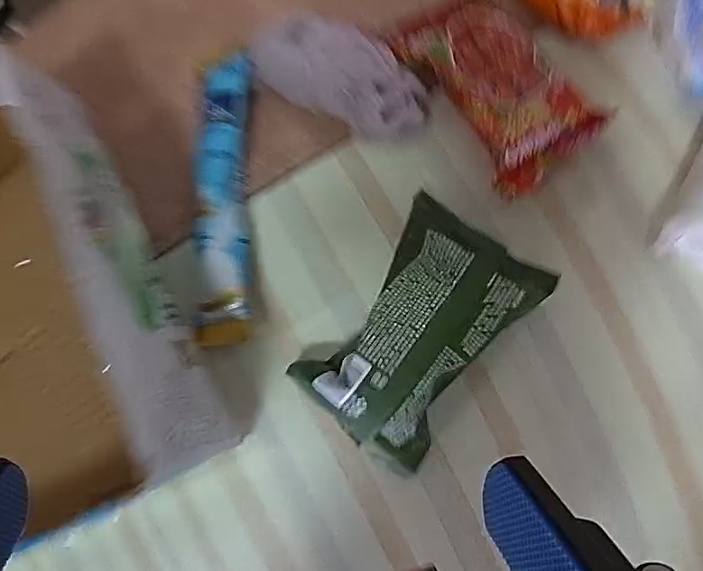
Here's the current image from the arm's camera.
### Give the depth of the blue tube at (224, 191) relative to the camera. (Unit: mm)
315

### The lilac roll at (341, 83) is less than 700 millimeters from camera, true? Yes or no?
yes

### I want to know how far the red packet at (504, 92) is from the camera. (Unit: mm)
282

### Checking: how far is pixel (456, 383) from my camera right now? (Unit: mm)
295

